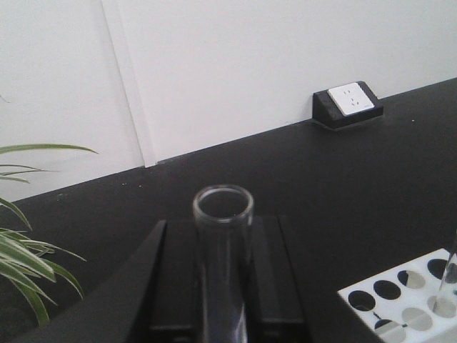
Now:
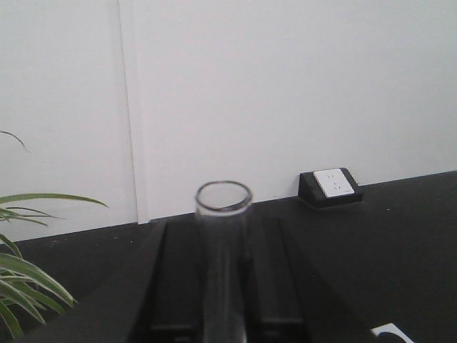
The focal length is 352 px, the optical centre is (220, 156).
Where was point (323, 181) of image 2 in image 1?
[339, 98]
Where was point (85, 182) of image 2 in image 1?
[80, 130]
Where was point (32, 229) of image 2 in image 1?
[34, 185]
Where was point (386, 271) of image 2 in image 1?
[417, 188]
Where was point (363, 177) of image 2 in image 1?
[383, 88]
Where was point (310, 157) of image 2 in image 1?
[323, 73]
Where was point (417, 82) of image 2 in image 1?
out of view
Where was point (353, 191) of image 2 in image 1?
[372, 106]
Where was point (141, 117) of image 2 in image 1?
[127, 49]
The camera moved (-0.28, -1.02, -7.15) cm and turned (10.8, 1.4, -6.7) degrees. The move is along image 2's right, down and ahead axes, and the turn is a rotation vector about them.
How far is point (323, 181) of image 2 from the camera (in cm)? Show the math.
Match in image 1: (339, 98)
Lens distortion: small
Without the rotation = (339, 98) rotated by (-10.8, -1.4, 6.7) degrees = (330, 178)
Disparity in x = 330 - 323 = 7 px, too small to triangulate
Estimated depth ≈ 95.3 cm
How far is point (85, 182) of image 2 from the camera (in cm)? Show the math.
Match in image 1: (80, 130)
Lens distortion: small
Without the rotation = (80, 130) rotated by (-10.8, -1.4, 6.7) degrees = (70, 180)
Disparity in x = 70 - 85 = -15 px
Pixels from centre = 70 - 220 = -150 px
Depth = (focal length × move right - pixels from centre × move ahead) / disparity = (352 × (-0.28) - (-150) × (-7.15)) / (-15) = (-98.56 - 1072.5) / (-15) = -1171.06 / (-15) = 78.1 cm
